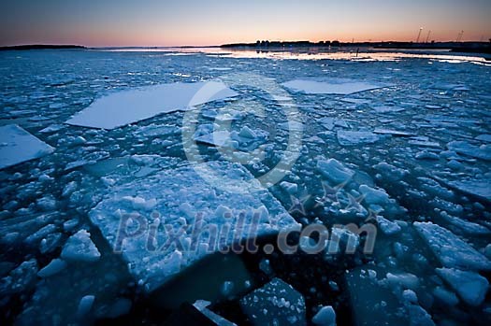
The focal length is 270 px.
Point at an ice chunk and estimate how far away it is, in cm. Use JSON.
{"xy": [182, 218], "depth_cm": 460.6}
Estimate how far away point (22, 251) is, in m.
4.080
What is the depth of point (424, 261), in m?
3.956
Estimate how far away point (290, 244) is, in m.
4.270
